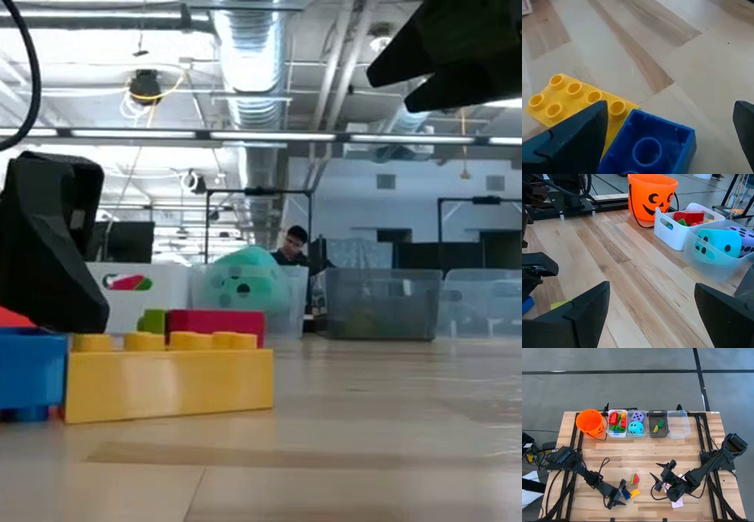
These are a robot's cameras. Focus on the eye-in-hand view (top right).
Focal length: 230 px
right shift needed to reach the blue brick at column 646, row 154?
No

